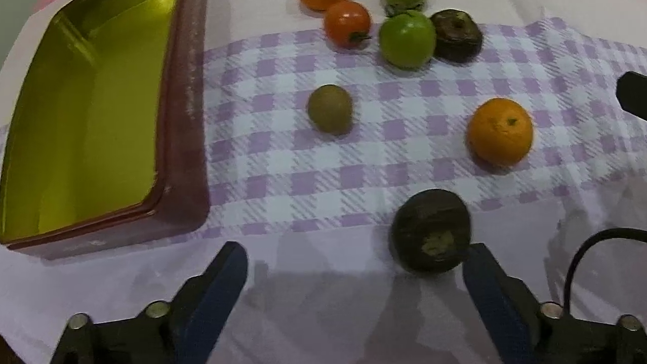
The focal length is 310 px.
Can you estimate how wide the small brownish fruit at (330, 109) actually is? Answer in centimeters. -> Something like 2.5 cm.
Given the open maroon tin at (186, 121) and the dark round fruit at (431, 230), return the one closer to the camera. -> The dark round fruit is closer to the camera.
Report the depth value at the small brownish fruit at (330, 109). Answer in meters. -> That's 0.158 m.
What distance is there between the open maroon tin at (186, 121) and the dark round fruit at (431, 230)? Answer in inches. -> Roughly 5.3 in.
